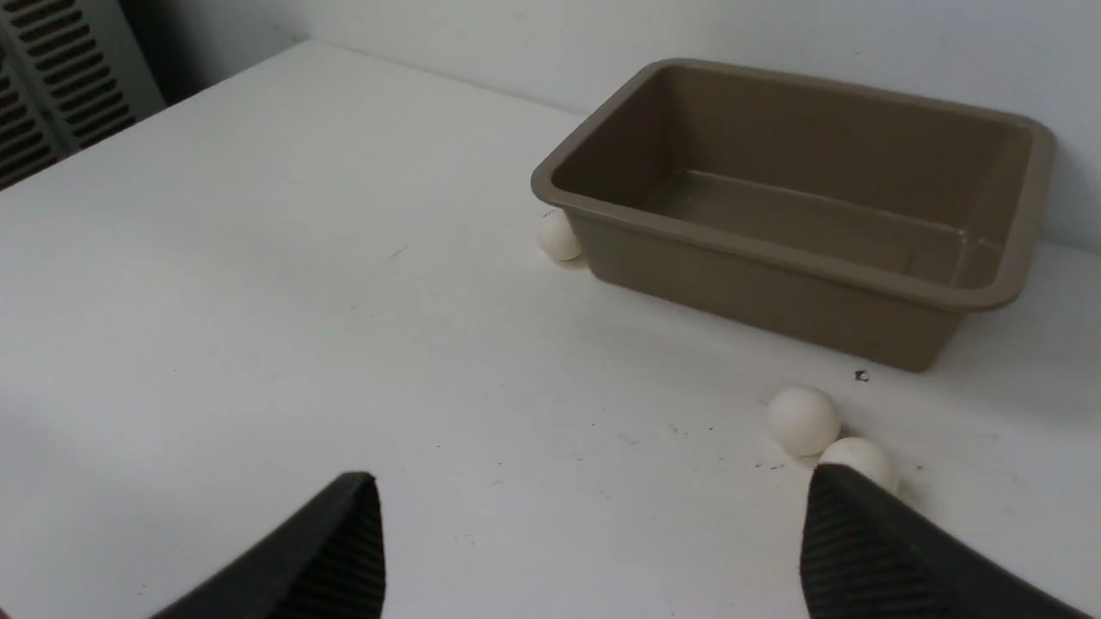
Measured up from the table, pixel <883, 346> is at 0.027m.
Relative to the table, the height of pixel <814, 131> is 0.059m.
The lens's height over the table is 0.372m.
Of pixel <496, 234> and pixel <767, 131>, pixel <767, 131> is higher.
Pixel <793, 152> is 0.036m above the table.
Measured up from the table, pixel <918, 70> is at 0.106m.
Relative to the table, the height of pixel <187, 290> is 0.000m.
